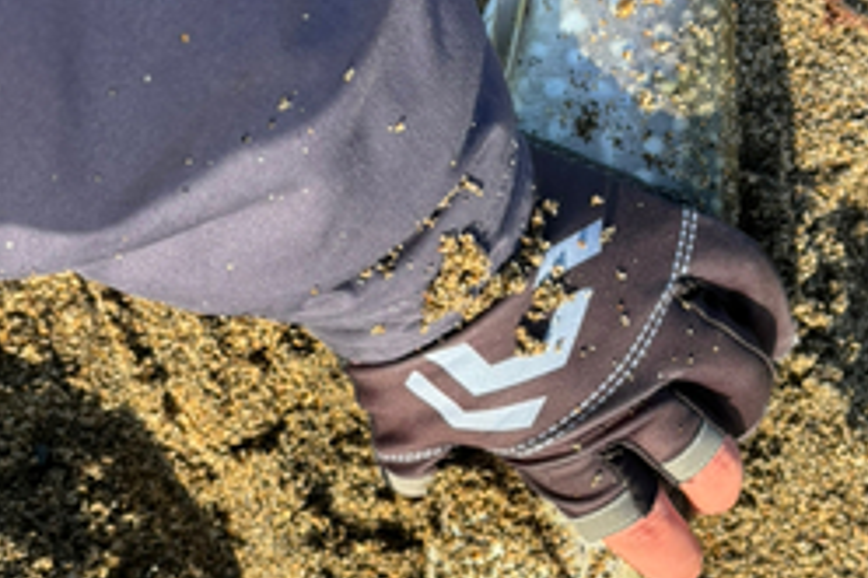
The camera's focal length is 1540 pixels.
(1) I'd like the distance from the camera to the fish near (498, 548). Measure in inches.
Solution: 18 inches
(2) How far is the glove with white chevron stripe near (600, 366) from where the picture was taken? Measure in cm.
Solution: 43 centimetres
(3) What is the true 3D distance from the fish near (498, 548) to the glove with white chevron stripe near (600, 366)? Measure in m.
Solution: 0.06 metres
